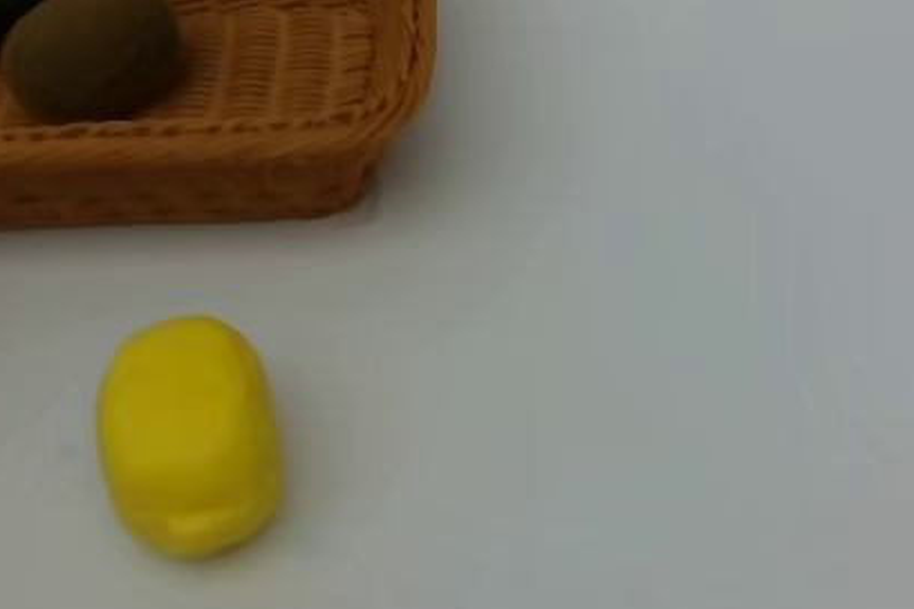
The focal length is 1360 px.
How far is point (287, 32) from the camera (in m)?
0.64
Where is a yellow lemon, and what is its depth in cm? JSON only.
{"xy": [187, 433], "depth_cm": 41.1}
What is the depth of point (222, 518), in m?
0.42
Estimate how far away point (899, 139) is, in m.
0.55
